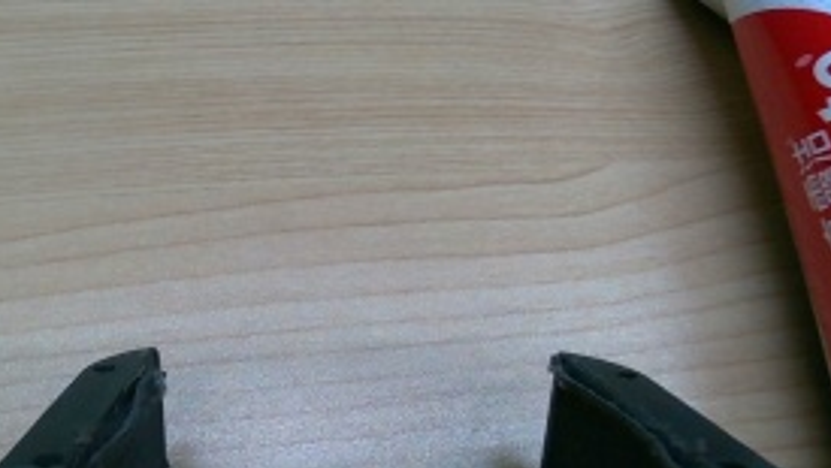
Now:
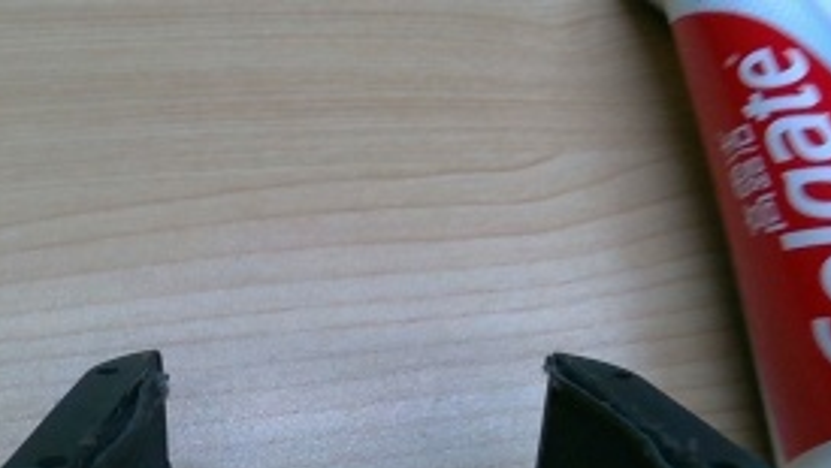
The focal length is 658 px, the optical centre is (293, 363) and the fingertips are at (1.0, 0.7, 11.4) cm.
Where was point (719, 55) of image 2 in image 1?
[789, 55]
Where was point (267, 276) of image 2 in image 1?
[292, 292]
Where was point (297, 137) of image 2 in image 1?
[326, 147]
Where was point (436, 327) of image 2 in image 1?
[474, 350]
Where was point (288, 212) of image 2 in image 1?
[315, 225]
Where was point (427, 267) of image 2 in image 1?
[465, 284]
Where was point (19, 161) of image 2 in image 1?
[38, 171]
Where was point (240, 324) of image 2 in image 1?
[262, 343]
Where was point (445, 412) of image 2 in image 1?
[483, 442]
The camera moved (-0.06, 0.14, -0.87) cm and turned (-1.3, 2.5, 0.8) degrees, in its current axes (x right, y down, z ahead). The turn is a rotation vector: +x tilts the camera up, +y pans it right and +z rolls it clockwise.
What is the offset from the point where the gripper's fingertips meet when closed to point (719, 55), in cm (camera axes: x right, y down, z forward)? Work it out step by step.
Same point in image 1: (789, 55)
Lens distortion: small
Corrected for the turn = (789, 55) rotated by (1.3, -2.5, -0.8) degrees = (746, 40)
Parallax in x = 746 − 719 = 27 px
Pixels from centre = 746 − 293 = 453 px
Depth = (focal length × move right − pixels from centre × move ahead) ÷ parallax = (658 × (-0.06) − 453 × (-0.87)) ÷ 27 = (-39.48 − (-394.11)) ÷ 27 = 354.63 ÷ 27 = 13.1 cm
Right of the camera = (x − centre x) × depth ÷ focal length = (719 − 293) × 13.1 ÷ 658 = 8.5 cm
Down from the camera = (y − centre y) × depth ÷ focal length = (55 − 363) × 13.1 ÷ 658 = -6.1 cm
Offset = (right, down, depth) − fingertips = (8.5, -6.1, 13.1) − (1.0, 0.7, 11.4) = (7.5, -6.8, 1.7) cm
Would closing now pinch that exact spot? no
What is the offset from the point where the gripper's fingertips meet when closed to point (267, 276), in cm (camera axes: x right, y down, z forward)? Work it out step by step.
Same point in image 1: (292, 292)
Lens distortion: small
Corrected for the turn = (292, 292) rotated by (1.3, -2.5, -0.8) degrees = (262, 277)
Parallax in x = 262 − 267 = -5 px, too small to triangulate
Depth ≈ 13.4 cm
Right of the camera = (x − centre x) × depth ÷ focal length = (267 − 293) × 13.4 ÷ 658 = -0.5 cm
Down from the camera = (y − centre y) × depth ÷ focal length = (276 − 363) × 13.4 ÷ 658 = -1.8 cm
Offset = (right, down, depth) − fingertips = (-0.5, -1.8, 13.4) − (1.0, 0.7, 11.4) = (-1.5, -2.5, 2.0) cm
Would closing now pinch that exact spot? no
